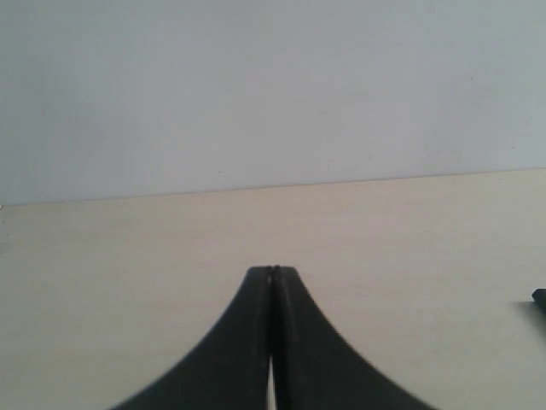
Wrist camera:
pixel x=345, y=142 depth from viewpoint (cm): 66.9
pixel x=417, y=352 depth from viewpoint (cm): 37.0
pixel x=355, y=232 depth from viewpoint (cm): 55.5
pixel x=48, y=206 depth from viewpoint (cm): 67.5
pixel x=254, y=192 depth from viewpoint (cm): 68.5
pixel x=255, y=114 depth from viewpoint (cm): 63.5
